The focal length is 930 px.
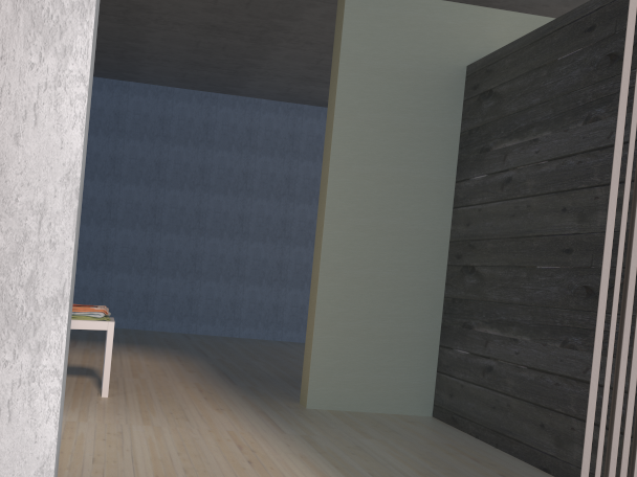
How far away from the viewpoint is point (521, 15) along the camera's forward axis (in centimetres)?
582

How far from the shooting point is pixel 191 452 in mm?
3844

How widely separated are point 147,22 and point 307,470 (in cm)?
513

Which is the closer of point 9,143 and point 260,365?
point 9,143

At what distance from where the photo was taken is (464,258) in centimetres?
542

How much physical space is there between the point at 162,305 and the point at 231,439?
6417 millimetres

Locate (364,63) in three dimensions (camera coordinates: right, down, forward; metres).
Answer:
(0.27, -1.04, 5.59)

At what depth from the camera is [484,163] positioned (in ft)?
17.4

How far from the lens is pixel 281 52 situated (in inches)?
334

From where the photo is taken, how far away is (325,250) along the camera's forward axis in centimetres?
552

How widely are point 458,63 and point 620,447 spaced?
283cm

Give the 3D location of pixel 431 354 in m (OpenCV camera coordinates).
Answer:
(0.69, 0.71, 5.65)

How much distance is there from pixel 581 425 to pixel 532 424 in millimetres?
455

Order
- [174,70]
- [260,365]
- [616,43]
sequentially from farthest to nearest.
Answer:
[174,70] > [260,365] > [616,43]

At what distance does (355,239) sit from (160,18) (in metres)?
3.15

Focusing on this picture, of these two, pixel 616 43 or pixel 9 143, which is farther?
pixel 616 43

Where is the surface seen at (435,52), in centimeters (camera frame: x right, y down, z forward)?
(70, -111, 569)

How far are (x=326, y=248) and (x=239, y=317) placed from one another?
17.4ft

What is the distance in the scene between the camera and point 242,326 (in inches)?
421

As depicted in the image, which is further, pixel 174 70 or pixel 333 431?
pixel 174 70

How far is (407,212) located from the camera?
18.5ft

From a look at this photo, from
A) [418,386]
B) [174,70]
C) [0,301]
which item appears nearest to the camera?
[0,301]

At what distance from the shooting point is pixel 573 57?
439 centimetres
